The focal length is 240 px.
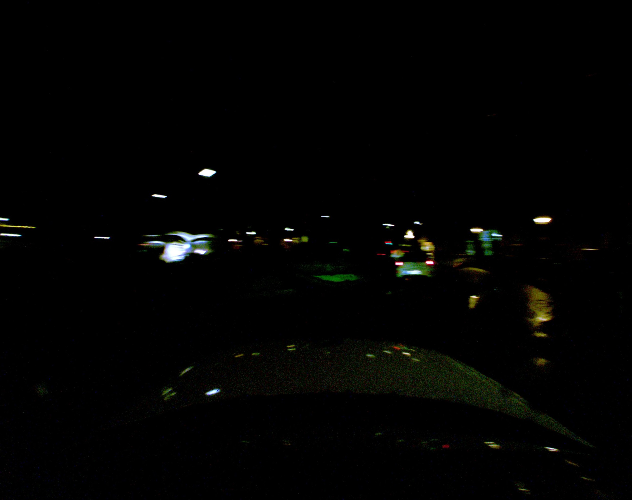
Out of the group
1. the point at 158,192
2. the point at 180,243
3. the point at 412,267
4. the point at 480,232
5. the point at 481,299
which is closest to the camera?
the point at 481,299

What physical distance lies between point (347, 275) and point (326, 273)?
1837mm

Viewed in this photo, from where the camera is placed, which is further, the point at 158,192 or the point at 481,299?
the point at 158,192

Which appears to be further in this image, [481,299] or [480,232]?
[480,232]

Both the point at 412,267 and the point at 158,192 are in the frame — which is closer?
the point at 158,192

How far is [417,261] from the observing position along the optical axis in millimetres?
10746

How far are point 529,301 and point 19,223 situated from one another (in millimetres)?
63362

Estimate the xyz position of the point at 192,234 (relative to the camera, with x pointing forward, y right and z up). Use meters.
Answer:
(21.75, -11.78, 1.33)

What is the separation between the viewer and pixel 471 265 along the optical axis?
21.3 metres

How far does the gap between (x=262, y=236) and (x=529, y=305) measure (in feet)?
191

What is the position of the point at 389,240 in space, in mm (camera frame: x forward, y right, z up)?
(40157, 11665, 1298)

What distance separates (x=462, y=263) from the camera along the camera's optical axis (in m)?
23.8

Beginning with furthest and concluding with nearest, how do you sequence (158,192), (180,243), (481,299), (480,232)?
(480,232), (180,243), (158,192), (481,299)

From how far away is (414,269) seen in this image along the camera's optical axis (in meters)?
10.8

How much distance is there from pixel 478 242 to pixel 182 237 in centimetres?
3227

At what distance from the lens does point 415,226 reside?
3956cm

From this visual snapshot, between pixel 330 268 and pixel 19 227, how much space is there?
182 ft

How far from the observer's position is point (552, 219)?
699 inches

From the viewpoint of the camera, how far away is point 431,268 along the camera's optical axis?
10.5 meters

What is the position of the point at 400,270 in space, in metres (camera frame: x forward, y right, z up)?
(11.17, 3.79, -1.00)

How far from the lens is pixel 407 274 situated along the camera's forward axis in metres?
10.9

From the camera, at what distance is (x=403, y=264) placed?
36.4 ft

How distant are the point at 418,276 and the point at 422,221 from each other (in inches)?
1221
